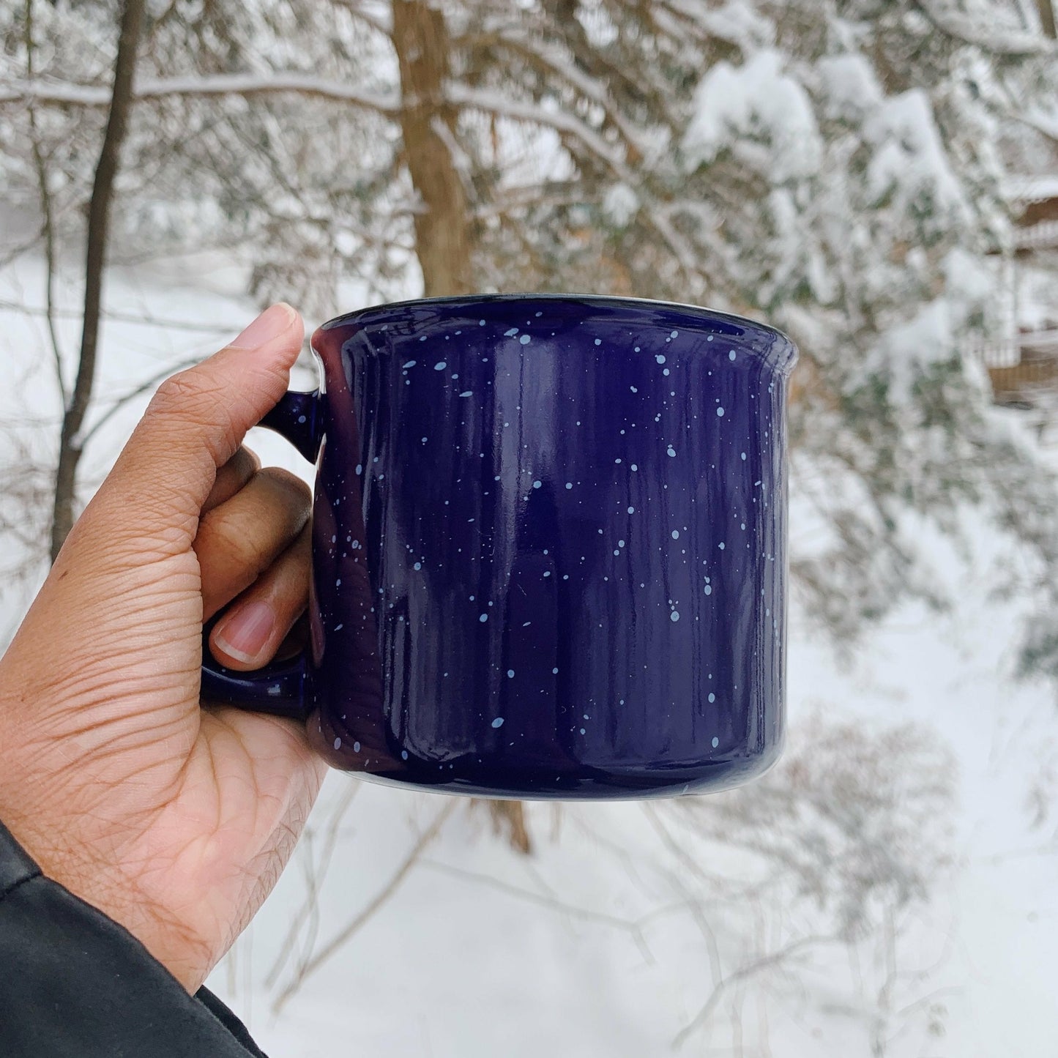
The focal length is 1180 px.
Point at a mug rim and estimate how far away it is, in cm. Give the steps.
Pixel: (572, 296)
Opposite edges: (326, 322), (791, 339)
Apparent size = √((791 − 326)² + (339 − 322)²) = 465 px
Physical size ≈ 9.2 cm
Distance from the camera = focal length × physical size / apparent size = 1180 × 9.2 / 465 = 23.3 cm
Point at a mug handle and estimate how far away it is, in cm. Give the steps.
Pixel: (290, 672)
Opposite edges: (255, 710), (299, 392)
Apparent size = √((299 − 255)² + (710 − 392)²) = 321 px
Physical size ≈ 7.3 cm
Distance from the camera = focal length × physical size / apparent size = 1180 × 7.3 / 321 = 26.8 cm
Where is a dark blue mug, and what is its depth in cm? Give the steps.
Pixel: (541, 548)
Opposite edges: (316, 747), (782, 337)
Apparent size = √((782 − 316)² + (747 − 337)²) = 621 px
Physical size ≈ 12.1 cm
Distance from the camera = focal length × physical size / apparent size = 1180 × 12.1 / 621 = 23.0 cm
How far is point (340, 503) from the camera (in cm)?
24.5
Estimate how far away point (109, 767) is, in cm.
26.0
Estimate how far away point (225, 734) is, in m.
0.298
